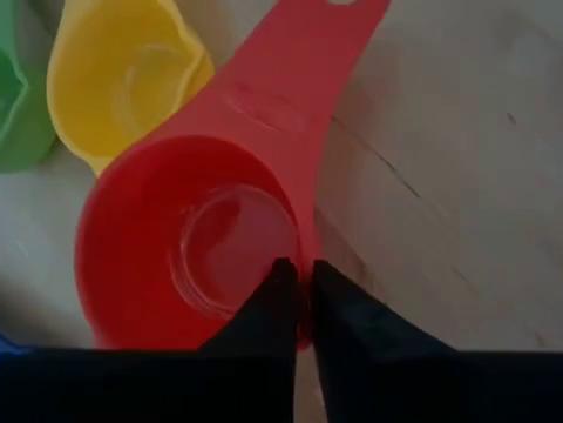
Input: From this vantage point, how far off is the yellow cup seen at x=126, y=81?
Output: From the viewpoint of this photo, the yellow cup seen at x=126, y=81 is 16.6cm away.
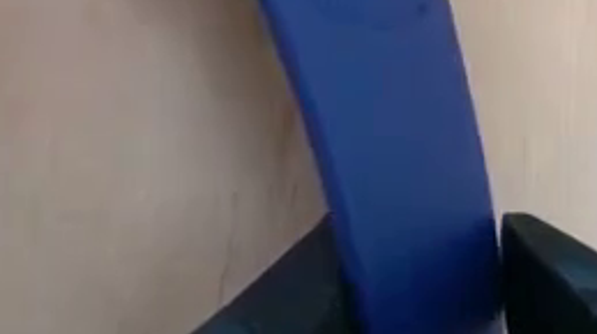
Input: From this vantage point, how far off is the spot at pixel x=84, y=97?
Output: From the viewpoint of this photo, the spot at pixel x=84, y=97 is 11.6cm away.
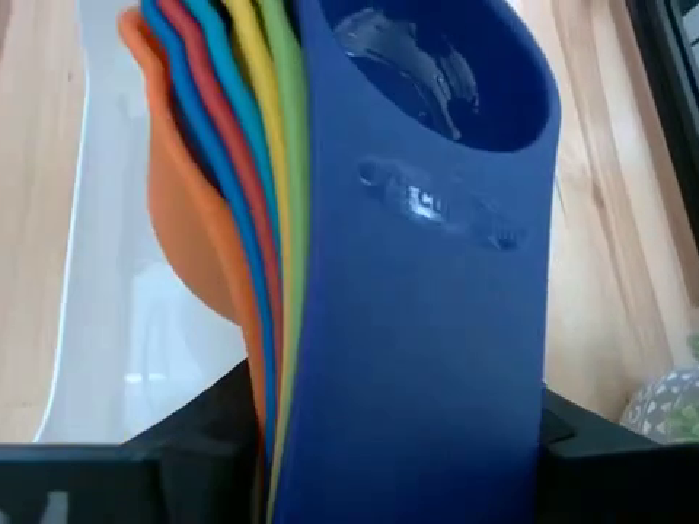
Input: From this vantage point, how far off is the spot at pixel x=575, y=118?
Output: From the viewpoint of this photo, the spot at pixel x=575, y=118 is 31.8cm away.
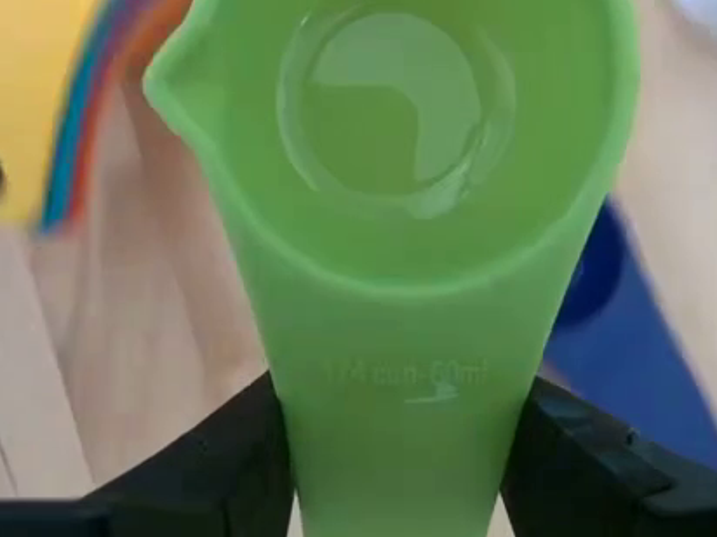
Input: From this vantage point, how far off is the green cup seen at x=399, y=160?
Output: From the viewpoint of this photo, the green cup seen at x=399, y=160 is 9.7cm away.
